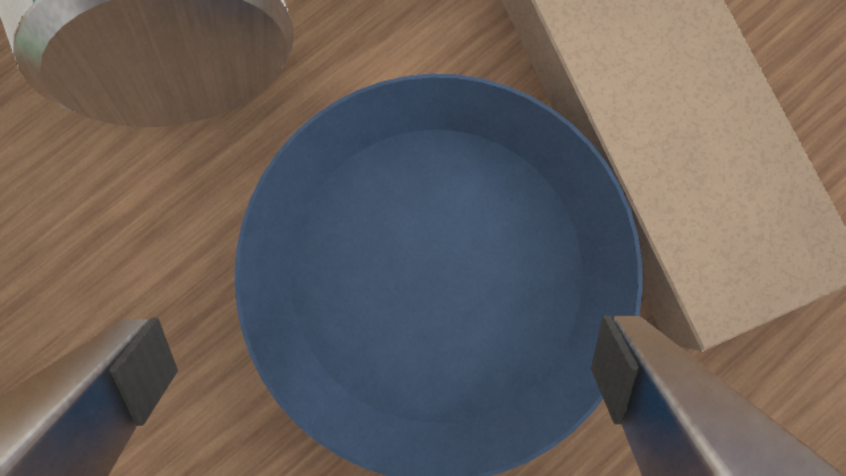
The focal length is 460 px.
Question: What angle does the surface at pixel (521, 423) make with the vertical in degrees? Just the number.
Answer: 24

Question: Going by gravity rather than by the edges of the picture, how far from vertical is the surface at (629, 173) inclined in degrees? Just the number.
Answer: 90

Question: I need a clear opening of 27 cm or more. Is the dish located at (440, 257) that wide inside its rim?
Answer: No

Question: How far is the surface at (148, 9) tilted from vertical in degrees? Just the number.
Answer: 0

